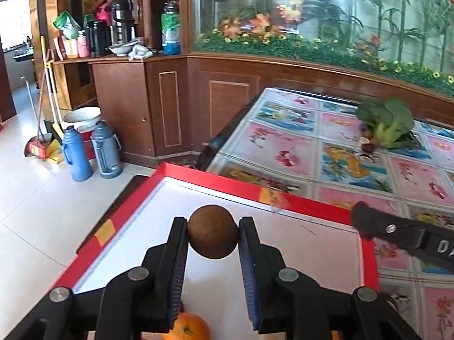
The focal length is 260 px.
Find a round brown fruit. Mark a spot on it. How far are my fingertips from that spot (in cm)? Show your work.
Where the fingertips would meet: pixel (210, 228), depth ≈ 13.1 cm
Round brown fruit: pixel (213, 231), depth ≈ 10.2 cm
Forward = object depth - fingertip depth = 10.2 - 13.1 = -2.9 cm
Right of the fingertips ≈ 0.1 cm
Down from the fingertips ≈ -0.6 cm
Straight-line distance = √(forward² + right² + down²) = √((-2.9)² + 0.1² + (-0.6)²) = 3.0 cm
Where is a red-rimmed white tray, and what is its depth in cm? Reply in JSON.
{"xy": [369, 254], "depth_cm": 21.4}
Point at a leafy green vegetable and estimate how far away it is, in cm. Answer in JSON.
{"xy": [386, 120], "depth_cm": 41.5}
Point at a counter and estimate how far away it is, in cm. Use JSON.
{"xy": [406, 173], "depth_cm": 36.2}
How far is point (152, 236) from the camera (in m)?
0.251
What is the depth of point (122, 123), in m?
1.555
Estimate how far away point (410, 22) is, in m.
0.917
